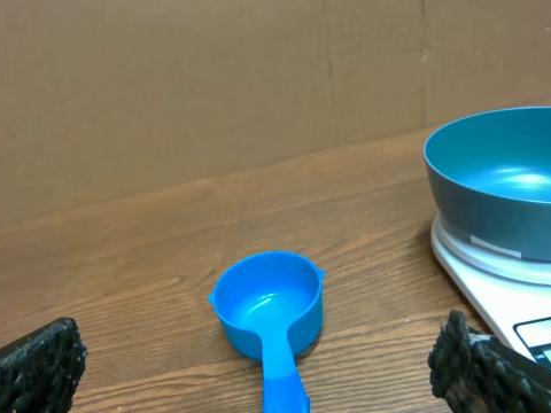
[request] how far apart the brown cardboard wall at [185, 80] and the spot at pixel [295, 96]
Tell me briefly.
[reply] Roughly 16.8 centimetres.
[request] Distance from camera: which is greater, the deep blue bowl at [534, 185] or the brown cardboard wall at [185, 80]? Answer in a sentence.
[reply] That's the brown cardboard wall.
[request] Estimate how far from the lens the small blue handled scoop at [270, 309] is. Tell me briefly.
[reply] Estimated at 32.8 centimetres.
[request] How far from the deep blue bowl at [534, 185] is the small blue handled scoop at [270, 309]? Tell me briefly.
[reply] Approximately 26.9 centimetres.
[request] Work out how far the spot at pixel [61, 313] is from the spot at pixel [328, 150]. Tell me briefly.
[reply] Approximately 43.8 centimetres.
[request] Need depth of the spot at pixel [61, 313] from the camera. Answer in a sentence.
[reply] That's 38.5 centimetres.
